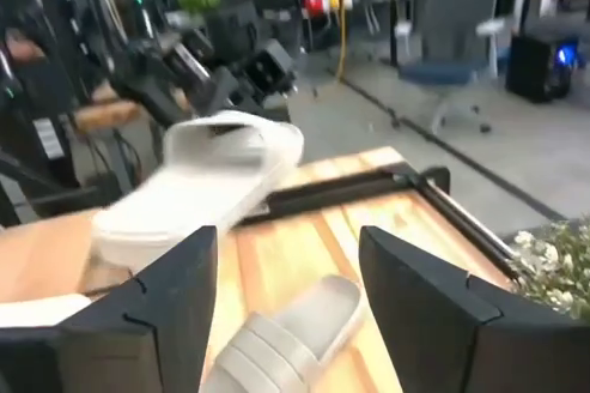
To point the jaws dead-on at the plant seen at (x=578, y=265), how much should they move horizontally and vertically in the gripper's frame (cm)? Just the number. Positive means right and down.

[21.2, 9.9]

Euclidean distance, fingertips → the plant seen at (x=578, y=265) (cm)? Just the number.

27.0

